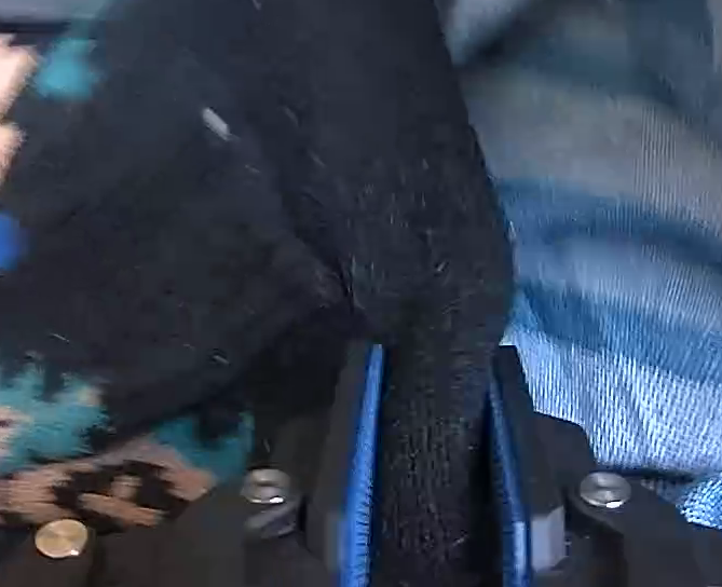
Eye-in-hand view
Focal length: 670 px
distance camera point (564, 236)
Options: 14 cm | 6 cm
Answer: 14 cm
Depth of point (579, 86) from the viewer?
Options: 5 cm | 14 cm | 9 cm | 23 cm
Answer: 14 cm
Need depth of point (712, 5) from the camera.
Options: 13 cm | 8 cm
Answer: 13 cm
Which of these two is further from the camera: point (659, 302), point (509, 106)?
Options: point (659, 302) | point (509, 106)
Answer: point (509, 106)
Looking at this photo, what's the depth of point (612, 79)?
Options: 29 cm | 14 cm | 61 cm | 127 cm
Answer: 14 cm
Please verify whether the lens is less than 7 cm from point (683, 76).
Options: No | Yes
Answer: No
